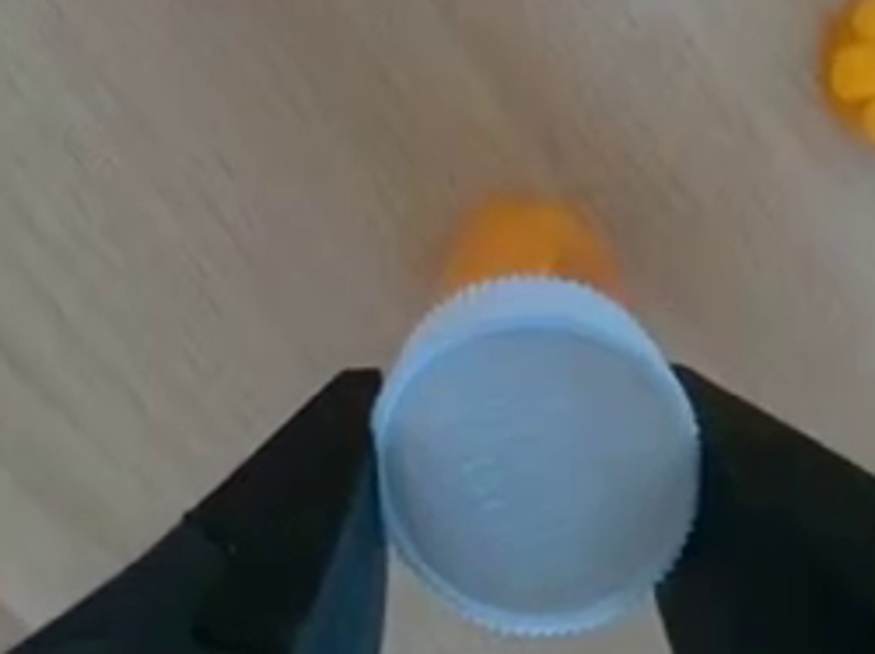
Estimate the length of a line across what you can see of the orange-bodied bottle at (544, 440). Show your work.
Physical size ≈ 2.7 cm
Edge pixels: (458, 608), (617, 301)
Size in the image = √((617 - 458)² + (608 - 301)²) = 346 px
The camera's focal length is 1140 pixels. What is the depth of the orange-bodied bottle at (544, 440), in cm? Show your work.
Distance from the camera = focal length · physical size / size in the image = 1140 · 2.7 / 346 = 8.9 cm
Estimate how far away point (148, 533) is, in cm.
14.6
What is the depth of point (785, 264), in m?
0.138
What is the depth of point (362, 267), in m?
0.139
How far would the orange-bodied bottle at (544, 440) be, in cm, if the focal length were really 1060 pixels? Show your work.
Distance from the camera = focal length · physical size / size in the image = 1060 · 2.7 / 346 = 8.3 cm
